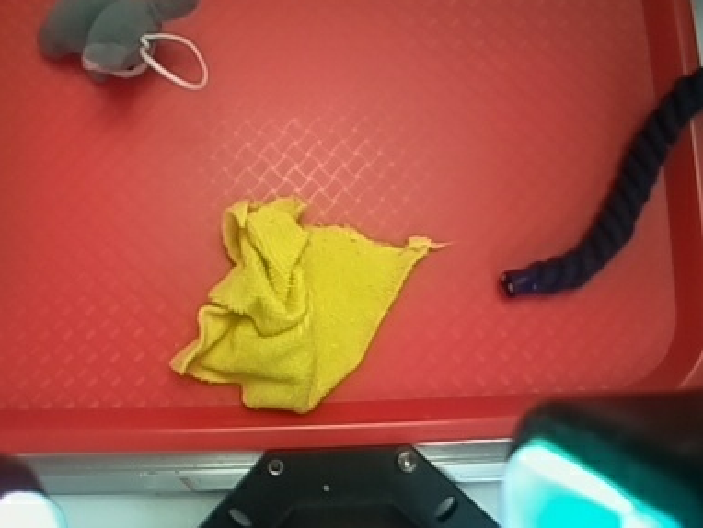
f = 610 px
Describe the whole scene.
A red tray with a textured surface holds a crumpled yellow cloth, a dark twisted rope on the right, and a grey soft-looking object with a white loop at the top left. Dark gripper parts, with a bright teal glow at the lower right, show along the bottom edge.
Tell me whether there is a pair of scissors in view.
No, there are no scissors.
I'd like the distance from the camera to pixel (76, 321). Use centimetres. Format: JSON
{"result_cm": 28.2}
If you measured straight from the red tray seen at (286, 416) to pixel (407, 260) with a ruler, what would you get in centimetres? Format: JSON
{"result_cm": 9.5}
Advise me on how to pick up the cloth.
Pinch a raised fold and lift.
